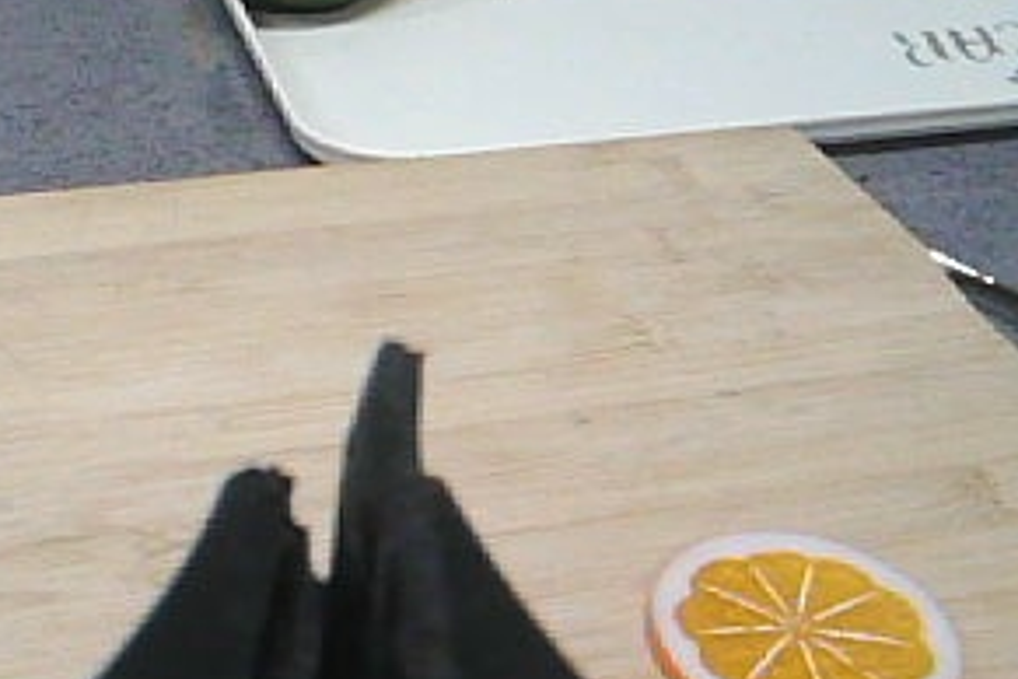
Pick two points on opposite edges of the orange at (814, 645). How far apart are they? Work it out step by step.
Actual size ≈ 5.8 cm
Edge pixels: (652, 645), (956, 645)
Size in pixels = 956 − 652 = 304 px
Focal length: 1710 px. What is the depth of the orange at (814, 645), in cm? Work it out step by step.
Distance from the camera = focal length × actual size ÷ size in pixels = 1710 × 5.8 ÷ 304 = 32.6 cm
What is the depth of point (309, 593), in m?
0.117
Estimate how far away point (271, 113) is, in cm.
56.5
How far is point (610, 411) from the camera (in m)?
0.397
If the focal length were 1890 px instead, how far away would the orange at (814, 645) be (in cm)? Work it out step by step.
Distance from the camera = focal length × actual size ÷ size in pixels = 1890 × 5.8 ÷ 304 = 36.1 cm
